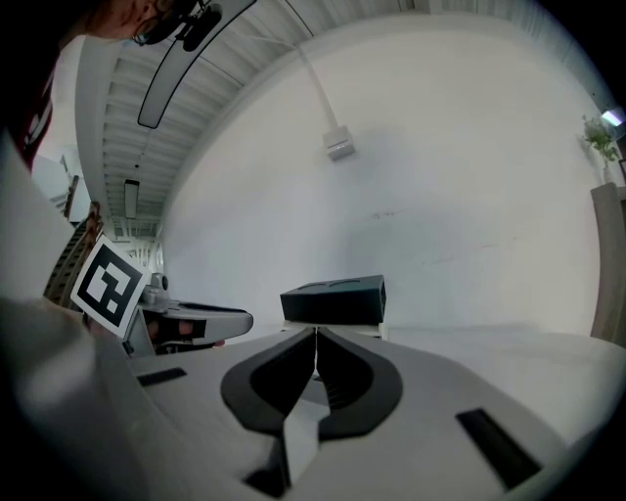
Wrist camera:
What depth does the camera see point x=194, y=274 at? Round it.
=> 1.03m
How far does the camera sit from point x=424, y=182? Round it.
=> 0.32m
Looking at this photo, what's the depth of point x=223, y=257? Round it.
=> 0.76m
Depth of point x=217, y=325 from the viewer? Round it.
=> 0.13m
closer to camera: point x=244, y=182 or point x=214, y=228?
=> point x=244, y=182
